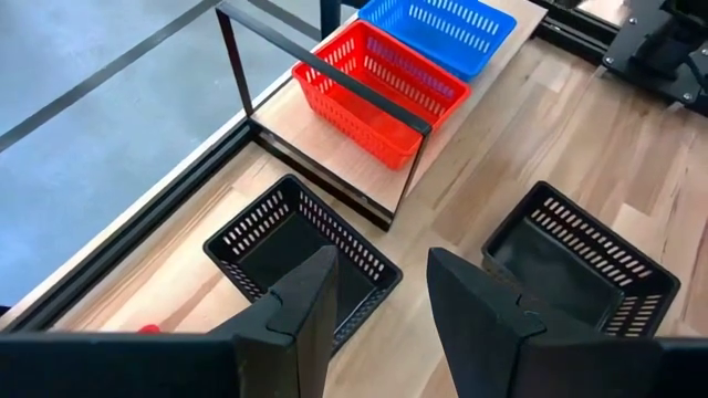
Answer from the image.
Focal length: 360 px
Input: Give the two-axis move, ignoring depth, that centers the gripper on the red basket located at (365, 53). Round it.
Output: Just 0 cm to the left and 8 cm up.
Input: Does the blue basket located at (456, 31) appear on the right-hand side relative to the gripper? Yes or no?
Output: yes
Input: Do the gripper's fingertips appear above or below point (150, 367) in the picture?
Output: In the picture, the gripper's fingertips are above point (150, 367).
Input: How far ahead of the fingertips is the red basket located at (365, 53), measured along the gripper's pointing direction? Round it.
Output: About 37 cm along the axis.
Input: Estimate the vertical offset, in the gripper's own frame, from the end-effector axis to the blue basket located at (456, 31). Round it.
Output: Estimate: 11 cm up.
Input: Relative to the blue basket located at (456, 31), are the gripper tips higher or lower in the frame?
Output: In the frame, the gripper tips appear lower than the blue basket located at (456, 31).
